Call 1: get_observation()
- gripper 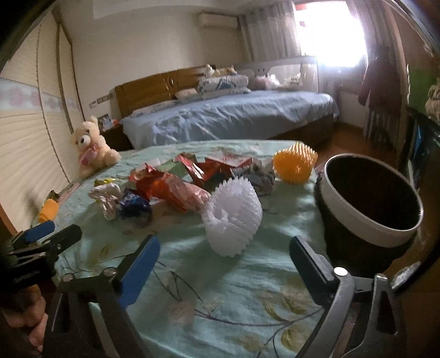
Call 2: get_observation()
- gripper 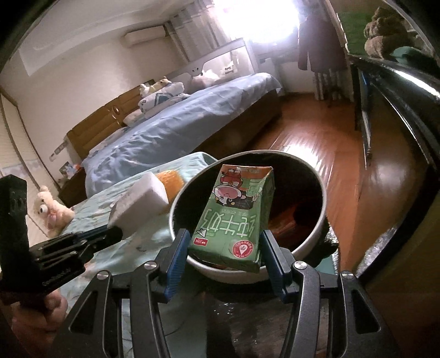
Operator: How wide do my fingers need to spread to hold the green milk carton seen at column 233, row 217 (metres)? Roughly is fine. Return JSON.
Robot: {"estimate_m": 0.05}
